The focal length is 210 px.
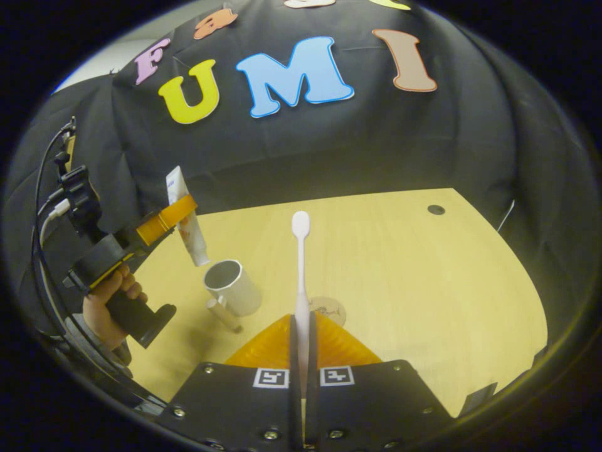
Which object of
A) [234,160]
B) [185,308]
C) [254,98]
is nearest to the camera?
[185,308]

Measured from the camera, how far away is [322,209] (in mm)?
604

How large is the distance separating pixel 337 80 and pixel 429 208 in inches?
20.79

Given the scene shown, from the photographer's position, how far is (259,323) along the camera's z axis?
0.283m

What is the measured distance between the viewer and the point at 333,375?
6.2 cm

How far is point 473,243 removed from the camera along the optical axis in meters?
0.317

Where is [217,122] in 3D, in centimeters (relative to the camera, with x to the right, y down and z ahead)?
(-32.9, -46.6, 65.3)

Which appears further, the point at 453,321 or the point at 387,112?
the point at 387,112

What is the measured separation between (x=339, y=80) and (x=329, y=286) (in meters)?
0.657

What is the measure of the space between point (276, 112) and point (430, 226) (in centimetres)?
62.1

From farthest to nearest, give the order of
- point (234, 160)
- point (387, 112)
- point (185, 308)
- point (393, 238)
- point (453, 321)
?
1. point (234, 160)
2. point (387, 112)
3. point (393, 238)
4. point (185, 308)
5. point (453, 321)

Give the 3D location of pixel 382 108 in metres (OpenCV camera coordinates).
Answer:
(0.256, -0.421, 0.497)

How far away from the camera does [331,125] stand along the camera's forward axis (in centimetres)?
57.9

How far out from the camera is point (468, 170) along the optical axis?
514 millimetres

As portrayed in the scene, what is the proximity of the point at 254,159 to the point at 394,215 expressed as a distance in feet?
1.795

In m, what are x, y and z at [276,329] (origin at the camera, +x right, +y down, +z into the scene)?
(-0.016, 0.075, 0.113)

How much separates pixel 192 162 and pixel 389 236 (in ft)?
2.775

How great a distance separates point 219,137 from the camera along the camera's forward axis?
0.689 m

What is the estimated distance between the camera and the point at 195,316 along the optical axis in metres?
0.312

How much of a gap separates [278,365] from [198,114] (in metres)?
0.926

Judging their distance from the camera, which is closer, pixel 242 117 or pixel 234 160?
pixel 242 117

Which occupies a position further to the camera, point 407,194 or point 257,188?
point 257,188

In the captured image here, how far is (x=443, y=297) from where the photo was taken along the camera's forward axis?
0.242 meters
